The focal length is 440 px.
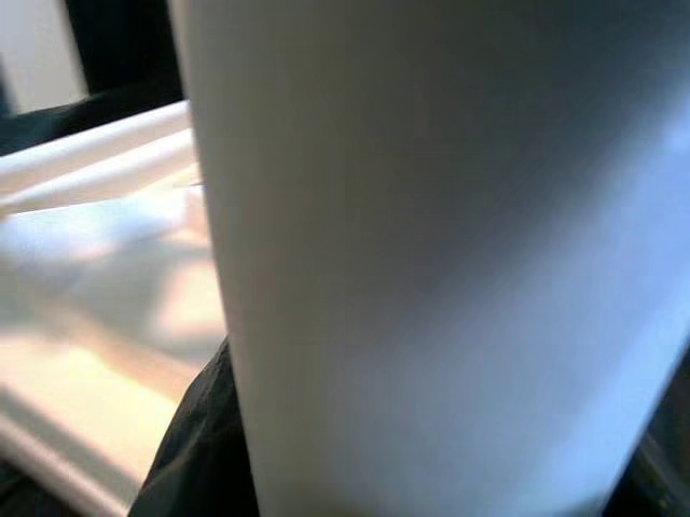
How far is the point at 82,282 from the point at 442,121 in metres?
0.246

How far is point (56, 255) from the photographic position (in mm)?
248

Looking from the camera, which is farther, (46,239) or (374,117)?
(46,239)

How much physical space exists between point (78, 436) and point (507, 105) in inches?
7.51

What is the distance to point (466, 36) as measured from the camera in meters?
0.039

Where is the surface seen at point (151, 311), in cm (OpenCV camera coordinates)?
(-10.0, 3.0, 22.6)

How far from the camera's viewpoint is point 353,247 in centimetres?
4.9

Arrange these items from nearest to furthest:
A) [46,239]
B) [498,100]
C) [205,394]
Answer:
[498,100] < [205,394] < [46,239]

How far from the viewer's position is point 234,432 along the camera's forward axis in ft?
0.204

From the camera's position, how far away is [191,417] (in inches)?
2.54

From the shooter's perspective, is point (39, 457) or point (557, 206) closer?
point (557, 206)

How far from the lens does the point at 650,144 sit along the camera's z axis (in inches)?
1.67

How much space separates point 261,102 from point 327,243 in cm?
1.6

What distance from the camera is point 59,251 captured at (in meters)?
0.252

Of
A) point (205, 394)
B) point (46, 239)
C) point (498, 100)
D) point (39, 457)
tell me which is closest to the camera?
point (498, 100)

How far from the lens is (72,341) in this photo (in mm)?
202

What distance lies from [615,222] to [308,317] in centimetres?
3.5

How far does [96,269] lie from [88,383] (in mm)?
81

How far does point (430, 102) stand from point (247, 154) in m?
0.020

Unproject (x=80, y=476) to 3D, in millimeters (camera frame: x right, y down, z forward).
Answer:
(-94, 79, 155)

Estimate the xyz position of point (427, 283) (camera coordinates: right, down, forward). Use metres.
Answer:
(0.009, 0.003, 0.050)

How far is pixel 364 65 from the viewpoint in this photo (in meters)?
0.042
